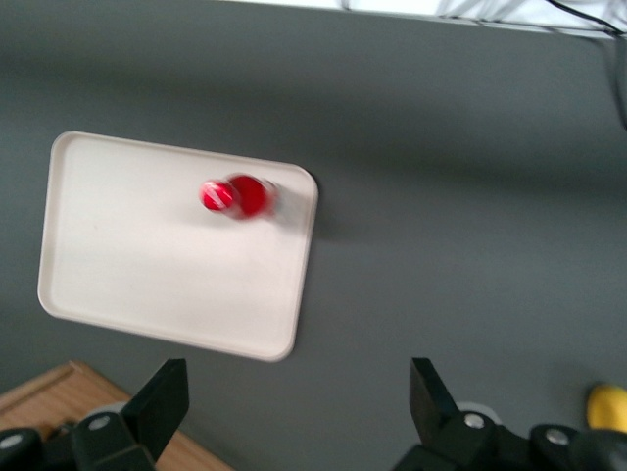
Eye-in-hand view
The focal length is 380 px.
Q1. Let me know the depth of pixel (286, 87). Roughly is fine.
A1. 19 inches

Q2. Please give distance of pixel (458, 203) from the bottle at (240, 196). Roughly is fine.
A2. 11 inches

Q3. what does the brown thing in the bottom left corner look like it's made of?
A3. wood, or something wood-grained

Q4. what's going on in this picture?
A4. a blurry view down at a grey surface shows a pale tray with a small red object on it, black gripper parts along the bottom, and bits of something brown and something yellow near the lower corners.

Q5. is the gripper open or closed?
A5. it's open, with a wide gap between the two black fingers.

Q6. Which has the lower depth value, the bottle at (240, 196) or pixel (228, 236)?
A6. the bottle at (240, 196)

